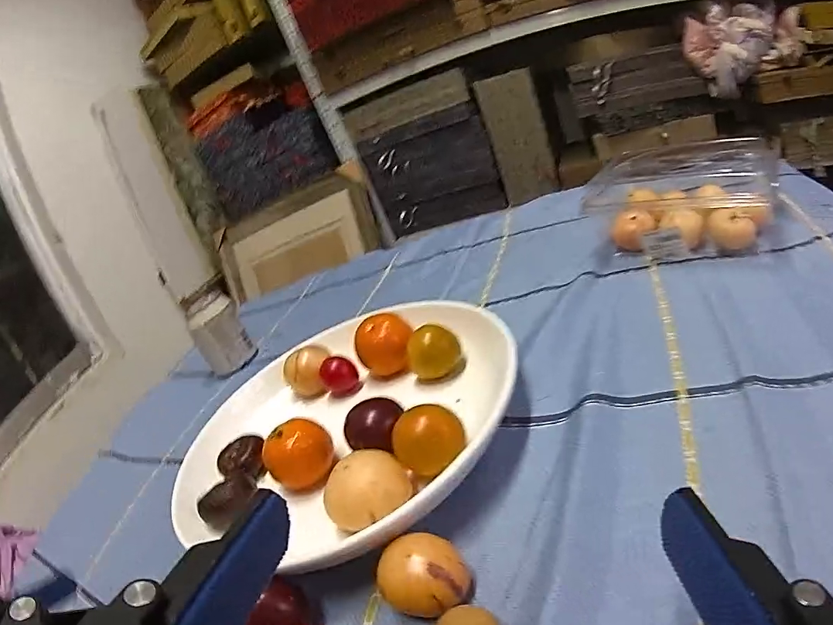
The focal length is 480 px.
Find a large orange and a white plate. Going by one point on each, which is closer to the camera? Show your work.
Large orange: pixel (380, 341), depth ≈ 34.2 cm
White plate: pixel (281, 404), depth ≈ 38.2 cm
Comparison: 34.2 < 38.2
Closer to the camera: large orange
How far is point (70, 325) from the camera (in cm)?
110.3
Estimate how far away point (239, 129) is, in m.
1.400
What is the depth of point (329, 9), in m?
0.990
